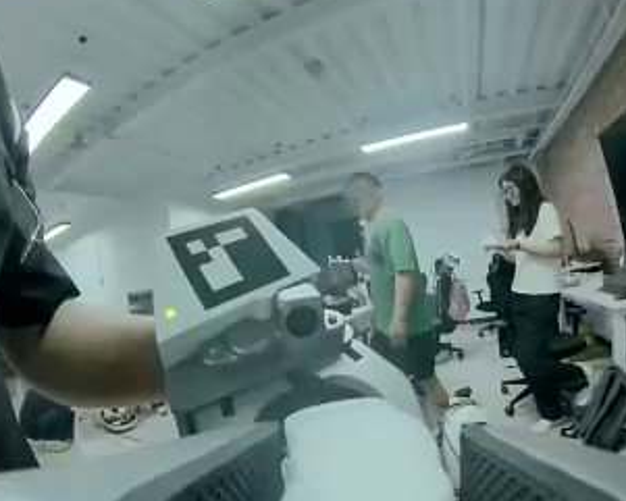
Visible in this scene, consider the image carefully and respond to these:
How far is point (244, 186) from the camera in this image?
414.9cm

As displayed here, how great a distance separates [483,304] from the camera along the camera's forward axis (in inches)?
149.20

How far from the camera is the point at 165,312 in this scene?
14.2 cm

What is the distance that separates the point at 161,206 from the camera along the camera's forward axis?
4.209m

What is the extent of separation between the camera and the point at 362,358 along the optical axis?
0.534 ft

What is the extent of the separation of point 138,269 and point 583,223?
5755 mm

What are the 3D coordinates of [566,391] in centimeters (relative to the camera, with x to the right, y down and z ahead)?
(156.1, 88.1, 143.9)

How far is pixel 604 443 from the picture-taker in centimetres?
96.9

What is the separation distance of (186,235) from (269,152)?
14.357 feet

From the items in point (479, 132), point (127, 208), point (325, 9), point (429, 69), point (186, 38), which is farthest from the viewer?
point (127, 208)

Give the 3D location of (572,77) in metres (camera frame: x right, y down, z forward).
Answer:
(2.392, -1.742, 2.185)

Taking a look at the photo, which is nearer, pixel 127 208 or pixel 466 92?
pixel 466 92

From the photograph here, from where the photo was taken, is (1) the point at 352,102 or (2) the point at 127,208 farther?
(2) the point at 127,208

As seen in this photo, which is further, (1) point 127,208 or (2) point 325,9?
(1) point 127,208

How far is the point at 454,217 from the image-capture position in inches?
169.26

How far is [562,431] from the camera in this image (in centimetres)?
128.8

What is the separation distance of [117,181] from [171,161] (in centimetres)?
96.9

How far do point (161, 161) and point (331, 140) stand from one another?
2.183 metres

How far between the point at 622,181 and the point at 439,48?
1.883 m

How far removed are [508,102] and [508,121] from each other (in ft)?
1.807

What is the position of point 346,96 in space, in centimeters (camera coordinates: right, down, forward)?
(30.4, -159.4, 308.3)

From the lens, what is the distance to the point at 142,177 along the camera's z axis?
13.804 ft

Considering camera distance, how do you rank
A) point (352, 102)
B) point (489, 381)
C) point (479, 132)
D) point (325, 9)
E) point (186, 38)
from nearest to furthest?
point (325, 9) < point (186, 38) < point (489, 381) < point (352, 102) < point (479, 132)
